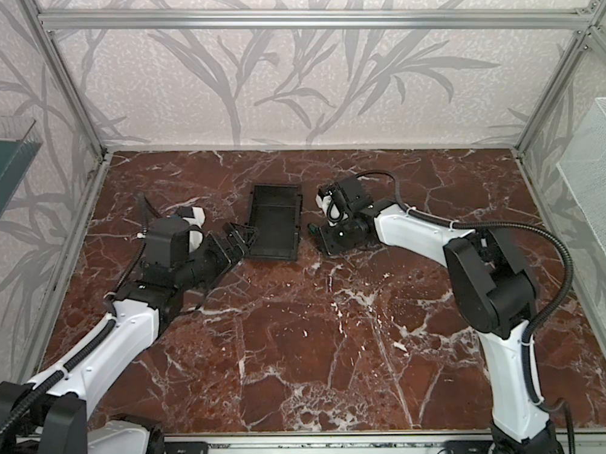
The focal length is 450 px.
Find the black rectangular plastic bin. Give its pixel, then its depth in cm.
(254, 239), 80.4 cm
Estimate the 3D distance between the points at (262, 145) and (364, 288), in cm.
51.4
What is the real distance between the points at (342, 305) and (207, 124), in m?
0.607
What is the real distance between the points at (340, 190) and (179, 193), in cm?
47.8
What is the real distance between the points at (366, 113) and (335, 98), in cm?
10.0
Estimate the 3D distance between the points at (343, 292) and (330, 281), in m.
0.037
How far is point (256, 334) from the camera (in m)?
0.906
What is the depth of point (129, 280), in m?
0.673
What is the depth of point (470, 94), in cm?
115.8
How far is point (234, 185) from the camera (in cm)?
115.8
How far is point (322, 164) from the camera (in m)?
1.206
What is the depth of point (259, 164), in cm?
120.6
